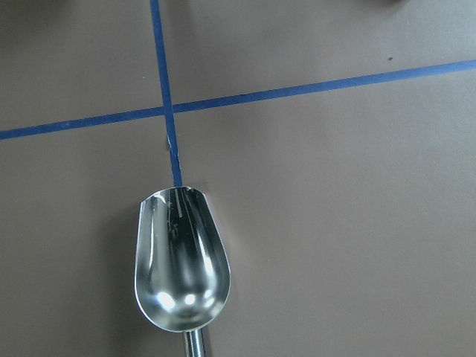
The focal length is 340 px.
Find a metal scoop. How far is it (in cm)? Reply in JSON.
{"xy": [182, 268], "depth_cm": 35.8}
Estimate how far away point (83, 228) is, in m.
0.392
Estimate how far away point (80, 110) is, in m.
0.397
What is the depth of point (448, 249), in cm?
37.9
